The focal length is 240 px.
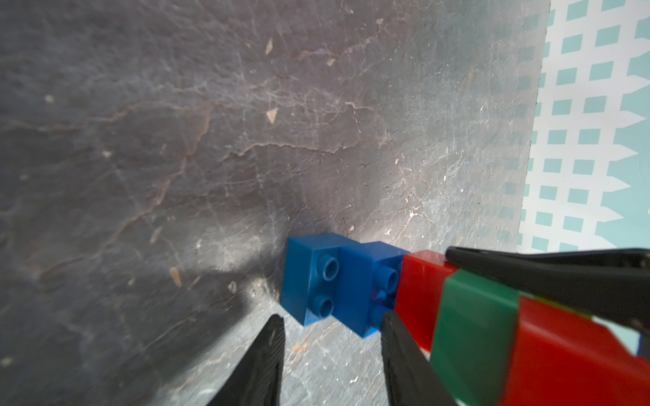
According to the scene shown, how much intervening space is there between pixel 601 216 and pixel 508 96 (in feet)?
1.291

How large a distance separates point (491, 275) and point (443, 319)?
3.2cm

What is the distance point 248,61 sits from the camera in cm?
8.8

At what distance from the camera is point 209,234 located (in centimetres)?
8.8

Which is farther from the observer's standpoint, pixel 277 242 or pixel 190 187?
pixel 277 242

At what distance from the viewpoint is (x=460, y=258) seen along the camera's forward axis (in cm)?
10.2

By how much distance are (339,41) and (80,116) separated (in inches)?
4.09

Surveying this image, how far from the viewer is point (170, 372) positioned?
3.43 inches

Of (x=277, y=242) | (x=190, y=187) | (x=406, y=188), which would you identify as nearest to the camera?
(x=190, y=187)

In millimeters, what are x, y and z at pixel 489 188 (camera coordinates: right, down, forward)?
(236, -19, 335)

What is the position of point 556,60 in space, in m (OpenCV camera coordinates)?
(0.514, -0.295, 0.502)

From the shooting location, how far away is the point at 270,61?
9.4 centimetres

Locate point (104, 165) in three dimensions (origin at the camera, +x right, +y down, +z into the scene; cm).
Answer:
(-6.2, -1.0, 6.7)

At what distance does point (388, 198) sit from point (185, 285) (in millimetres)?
125

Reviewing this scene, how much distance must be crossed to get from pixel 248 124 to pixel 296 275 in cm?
6.3

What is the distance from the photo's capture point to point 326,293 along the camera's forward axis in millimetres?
107

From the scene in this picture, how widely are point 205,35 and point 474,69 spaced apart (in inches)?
10.36

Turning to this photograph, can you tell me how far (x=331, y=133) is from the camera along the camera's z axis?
0.121m

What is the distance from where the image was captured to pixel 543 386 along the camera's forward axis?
0.061 meters

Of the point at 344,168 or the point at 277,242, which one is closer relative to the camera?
the point at 277,242

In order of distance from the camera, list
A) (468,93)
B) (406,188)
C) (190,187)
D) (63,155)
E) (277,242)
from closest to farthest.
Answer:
(63,155) < (190,187) < (277,242) < (406,188) < (468,93)

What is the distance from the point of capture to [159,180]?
76 mm

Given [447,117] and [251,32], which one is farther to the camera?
[447,117]
